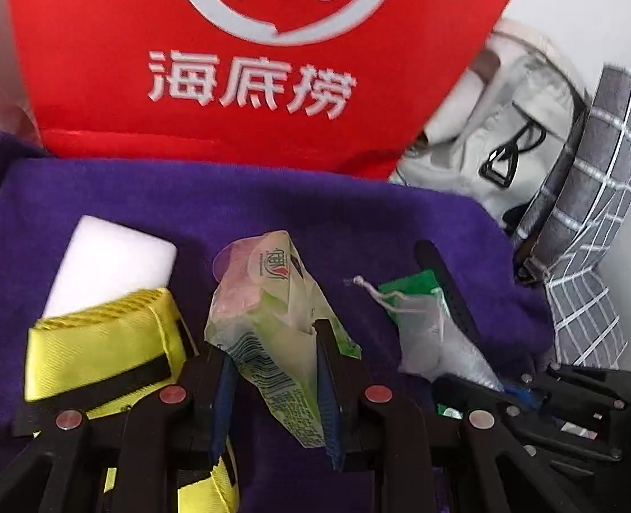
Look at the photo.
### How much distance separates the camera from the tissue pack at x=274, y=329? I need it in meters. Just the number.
0.098

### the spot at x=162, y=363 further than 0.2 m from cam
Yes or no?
No

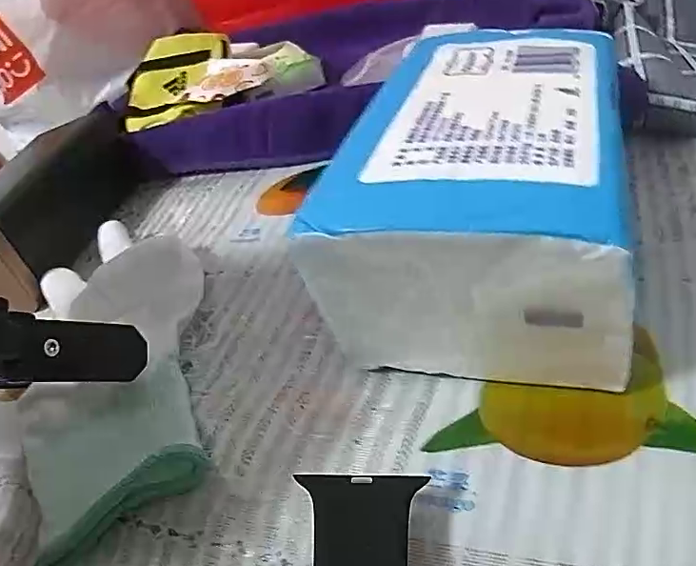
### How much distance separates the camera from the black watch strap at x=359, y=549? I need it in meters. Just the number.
0.120

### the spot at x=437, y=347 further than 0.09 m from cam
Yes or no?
Yes

